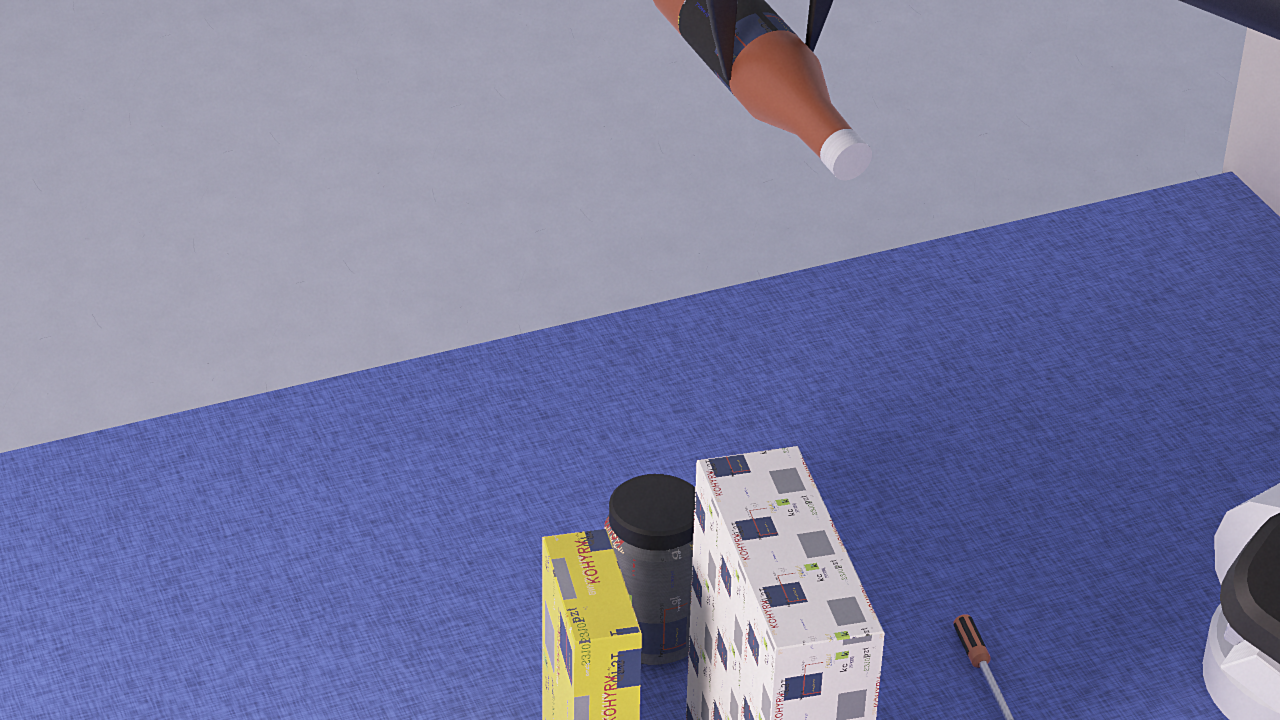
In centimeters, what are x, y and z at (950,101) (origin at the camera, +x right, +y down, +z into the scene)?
(42.5, -35.4, 383.5)

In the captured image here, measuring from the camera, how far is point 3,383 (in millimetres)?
3290

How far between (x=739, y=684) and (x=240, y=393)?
185.9cm

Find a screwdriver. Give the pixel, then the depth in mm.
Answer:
[979,657], 1698 mm

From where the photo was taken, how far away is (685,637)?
1689 millimetres

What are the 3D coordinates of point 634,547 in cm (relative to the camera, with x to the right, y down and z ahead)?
(-0.3, 11.0, 164.8)

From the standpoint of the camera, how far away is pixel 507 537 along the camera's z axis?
5.886 ft

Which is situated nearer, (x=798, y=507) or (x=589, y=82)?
(x=798, y=507)

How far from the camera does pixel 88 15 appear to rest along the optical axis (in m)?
3.972

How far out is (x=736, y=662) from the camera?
4.940 feet

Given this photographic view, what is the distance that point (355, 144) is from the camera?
371.8cm

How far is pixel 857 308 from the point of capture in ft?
6.565

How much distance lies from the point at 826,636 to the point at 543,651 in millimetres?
238

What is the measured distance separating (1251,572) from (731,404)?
850mm

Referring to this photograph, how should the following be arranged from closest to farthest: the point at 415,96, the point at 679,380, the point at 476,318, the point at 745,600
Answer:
the point at 745,600, the point at 679,380, the point at 476,318, the point at 415,96

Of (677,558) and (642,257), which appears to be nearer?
(677,558)

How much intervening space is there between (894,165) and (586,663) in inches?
89.51

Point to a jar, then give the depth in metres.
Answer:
[656,559], 1.645 metres

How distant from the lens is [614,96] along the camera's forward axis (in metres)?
3.828
